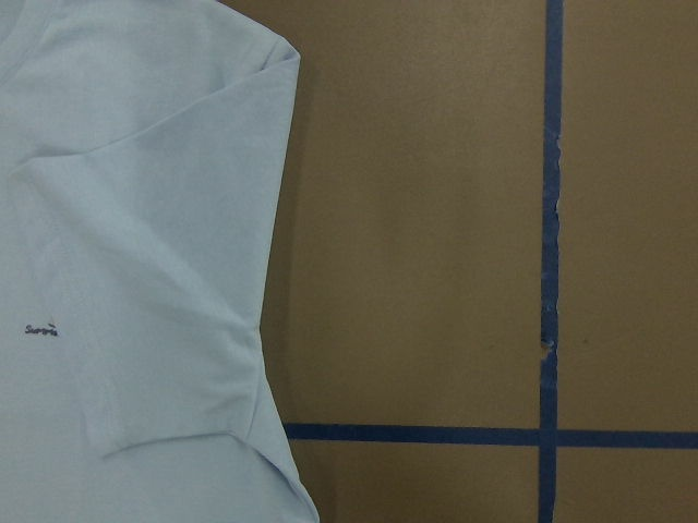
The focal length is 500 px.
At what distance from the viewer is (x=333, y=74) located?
0.996 feet

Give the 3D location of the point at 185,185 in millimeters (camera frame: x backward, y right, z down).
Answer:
(-305, -99, -45)

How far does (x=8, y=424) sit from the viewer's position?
30.4 cm

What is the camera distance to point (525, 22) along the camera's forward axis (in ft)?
0.98

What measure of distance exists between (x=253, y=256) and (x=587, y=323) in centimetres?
20.0

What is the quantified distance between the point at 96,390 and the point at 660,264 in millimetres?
342

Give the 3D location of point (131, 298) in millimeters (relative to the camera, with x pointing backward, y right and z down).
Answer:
(-304, -132, 23)

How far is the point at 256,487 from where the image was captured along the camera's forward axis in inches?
11.74

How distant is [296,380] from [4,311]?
0.600 ft

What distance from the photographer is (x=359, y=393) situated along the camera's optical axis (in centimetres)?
29.8

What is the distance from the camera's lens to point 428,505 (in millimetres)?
295

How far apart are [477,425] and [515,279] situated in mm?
88

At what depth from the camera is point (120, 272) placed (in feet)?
1.00

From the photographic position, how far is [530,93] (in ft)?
0.98

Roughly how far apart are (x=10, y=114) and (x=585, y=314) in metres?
0.37

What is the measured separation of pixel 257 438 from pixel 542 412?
0.17m

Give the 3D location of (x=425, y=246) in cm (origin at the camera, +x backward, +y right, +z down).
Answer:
(-29.9, 4.5, -0.8)

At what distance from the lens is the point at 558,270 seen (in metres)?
0.29
